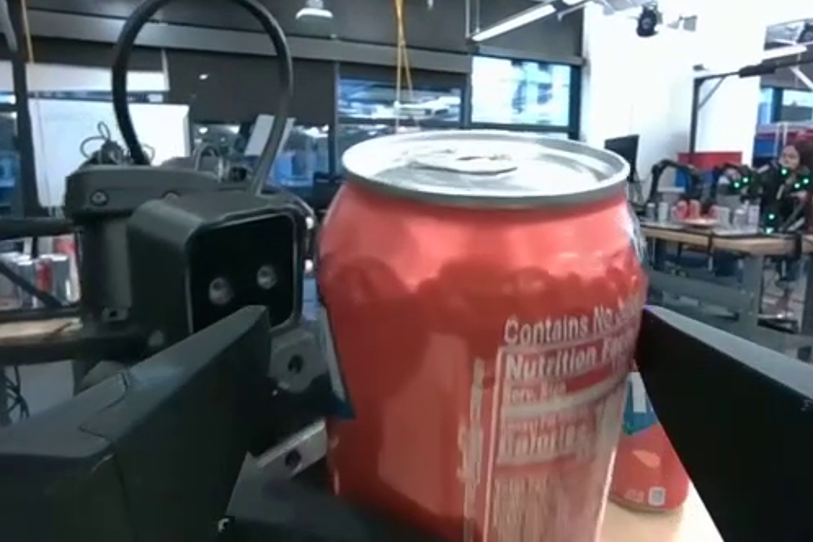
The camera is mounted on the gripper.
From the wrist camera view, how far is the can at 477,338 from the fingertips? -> 2.6 cm
